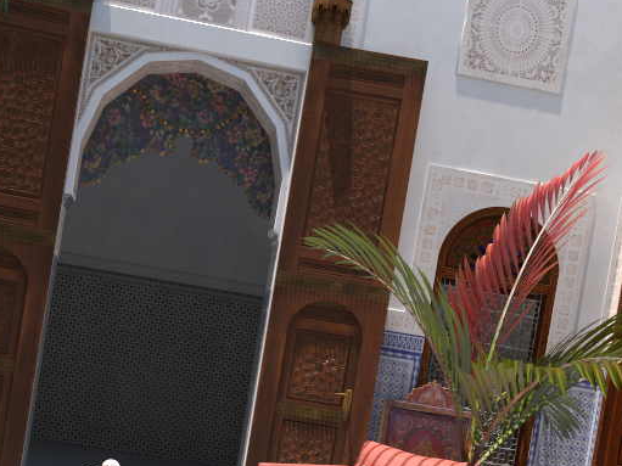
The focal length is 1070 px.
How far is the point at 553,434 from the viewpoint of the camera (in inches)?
217

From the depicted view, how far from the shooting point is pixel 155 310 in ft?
26.2

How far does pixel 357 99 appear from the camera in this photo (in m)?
5.41

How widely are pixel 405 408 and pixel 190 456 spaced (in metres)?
3.07

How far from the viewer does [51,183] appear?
5.14 m

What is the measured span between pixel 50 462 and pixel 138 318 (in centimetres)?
168

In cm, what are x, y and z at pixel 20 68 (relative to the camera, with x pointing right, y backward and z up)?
(-138, -516, 77)

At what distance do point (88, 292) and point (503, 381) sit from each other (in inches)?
178

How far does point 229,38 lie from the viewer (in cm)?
542

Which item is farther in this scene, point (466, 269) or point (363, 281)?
point (363, 281)

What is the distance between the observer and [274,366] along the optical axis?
5229 mm

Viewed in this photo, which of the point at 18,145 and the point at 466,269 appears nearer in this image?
the point at 466,269

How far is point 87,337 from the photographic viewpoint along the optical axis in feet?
25.8

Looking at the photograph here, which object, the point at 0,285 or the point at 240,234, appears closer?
the point at 0,285

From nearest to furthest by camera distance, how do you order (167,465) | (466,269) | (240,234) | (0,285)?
(466,269) → (0,285) → (167,465) → (240,234)

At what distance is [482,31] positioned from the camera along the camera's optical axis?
564 cm

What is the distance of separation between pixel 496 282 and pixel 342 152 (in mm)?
1149

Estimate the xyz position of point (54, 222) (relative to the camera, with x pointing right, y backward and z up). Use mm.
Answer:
(-1234, -5126, 52)

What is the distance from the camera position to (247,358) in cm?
805

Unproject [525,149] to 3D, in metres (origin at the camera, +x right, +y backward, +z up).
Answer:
(1.09, -5.63, 0.42)

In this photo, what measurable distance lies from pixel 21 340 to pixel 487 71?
2697 millimetres

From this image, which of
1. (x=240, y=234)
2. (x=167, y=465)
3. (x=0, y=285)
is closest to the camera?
(x=0, y=285)

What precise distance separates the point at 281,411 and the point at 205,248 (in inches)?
119
